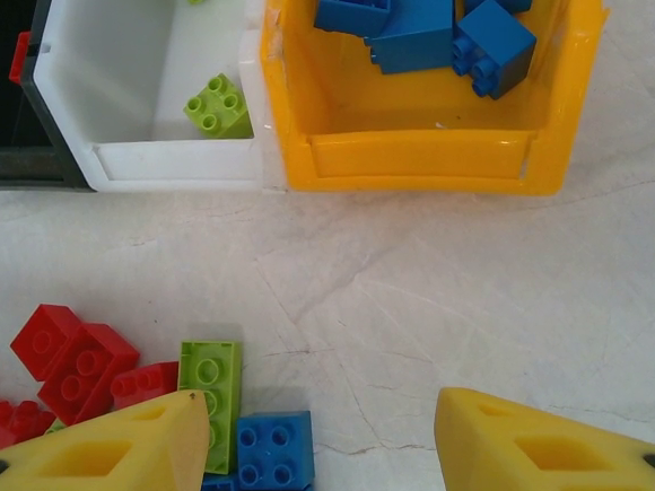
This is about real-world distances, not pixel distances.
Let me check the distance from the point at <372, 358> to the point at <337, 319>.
approximately 0.026 m
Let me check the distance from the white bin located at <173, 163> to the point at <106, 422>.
approximately 0.172 m
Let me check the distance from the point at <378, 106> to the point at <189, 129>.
approximately 0.118 m
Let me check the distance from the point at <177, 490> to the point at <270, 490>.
approximately 0.148 m
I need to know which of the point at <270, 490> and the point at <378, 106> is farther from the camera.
the point at <378, 106>
